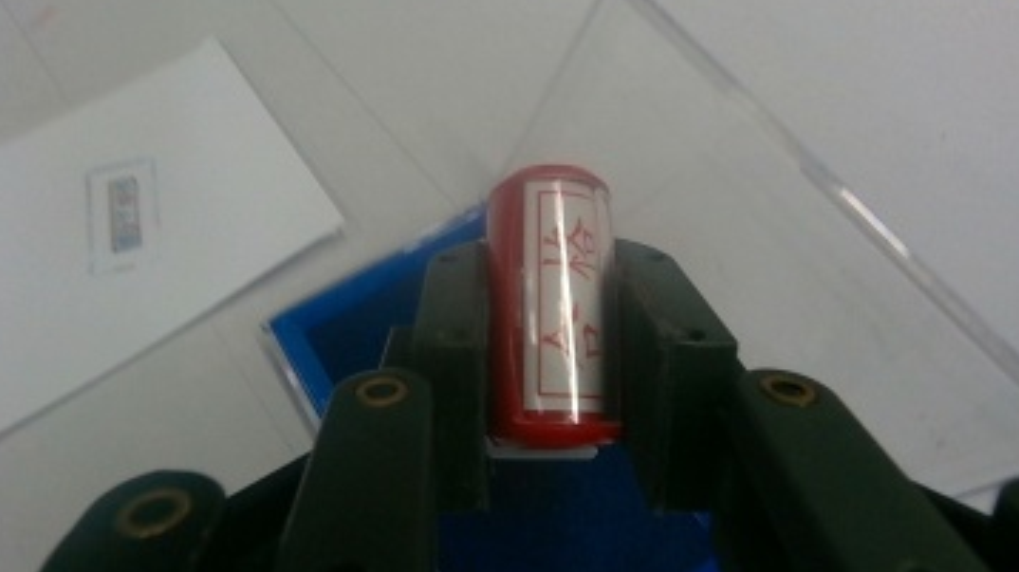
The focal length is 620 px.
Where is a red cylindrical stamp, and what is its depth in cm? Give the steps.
Pixel: (547, 203)
Edge pixels: (551, 166), (555, 447)
Size in pixels = √((555 - 551)² + (447 - 166)²) = 281 px
True size ≈ 4.2 cm
Distance from the camera = focal length · true size / size in pixels = 620 · 4.2 / 281 = 9.3 cm
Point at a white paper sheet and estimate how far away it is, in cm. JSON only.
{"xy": [72, 243], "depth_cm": 21.1}
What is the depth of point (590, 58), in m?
0.261
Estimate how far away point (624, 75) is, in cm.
25.8
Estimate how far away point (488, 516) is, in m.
0.168
